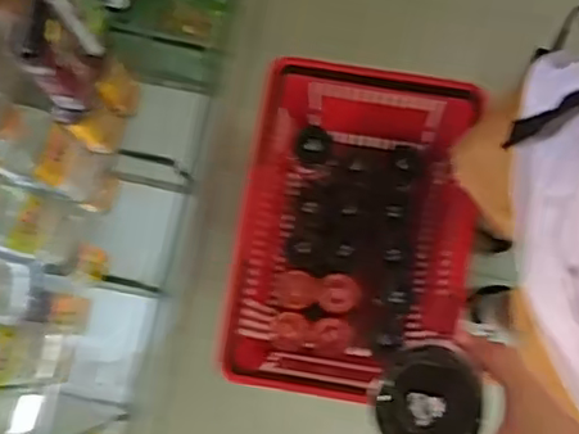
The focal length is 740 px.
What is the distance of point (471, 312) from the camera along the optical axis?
5.167ft

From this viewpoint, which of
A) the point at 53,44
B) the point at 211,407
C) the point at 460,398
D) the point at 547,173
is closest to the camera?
the point at 460,398

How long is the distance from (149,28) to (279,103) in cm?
36.4

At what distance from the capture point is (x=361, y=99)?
1.171 meters

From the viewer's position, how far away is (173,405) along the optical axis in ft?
4.863

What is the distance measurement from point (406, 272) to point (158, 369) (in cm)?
56.4

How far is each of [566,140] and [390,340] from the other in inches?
25.49

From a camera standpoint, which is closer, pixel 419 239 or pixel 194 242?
pixel 419 239

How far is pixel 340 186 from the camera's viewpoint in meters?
1.253

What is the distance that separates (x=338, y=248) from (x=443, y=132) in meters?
0.268

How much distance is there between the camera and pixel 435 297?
47.90 inches

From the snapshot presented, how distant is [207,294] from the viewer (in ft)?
5.107

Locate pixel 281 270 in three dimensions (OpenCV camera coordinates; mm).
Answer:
(-13, 91, 1260)

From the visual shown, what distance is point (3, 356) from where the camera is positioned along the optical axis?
76.2 cm

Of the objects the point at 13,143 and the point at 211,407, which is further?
the point at 211,407

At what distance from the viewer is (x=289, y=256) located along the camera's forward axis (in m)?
1.237

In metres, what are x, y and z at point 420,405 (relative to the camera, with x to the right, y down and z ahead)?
(0.075, 0.107, 0.420)

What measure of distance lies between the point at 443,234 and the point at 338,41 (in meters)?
1.075

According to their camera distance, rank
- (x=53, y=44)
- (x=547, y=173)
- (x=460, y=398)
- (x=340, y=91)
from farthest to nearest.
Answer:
1. (x=340, y=91)
2. (x=53, y=44)
3. (x=547, y=173)
4. (x=460, y=398)

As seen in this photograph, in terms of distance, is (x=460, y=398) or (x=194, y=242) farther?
(x=194, y=242)

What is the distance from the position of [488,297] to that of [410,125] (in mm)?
471

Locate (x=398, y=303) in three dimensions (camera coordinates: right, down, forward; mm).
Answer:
(179, 143, 1211)

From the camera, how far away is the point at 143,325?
1465 millimetres
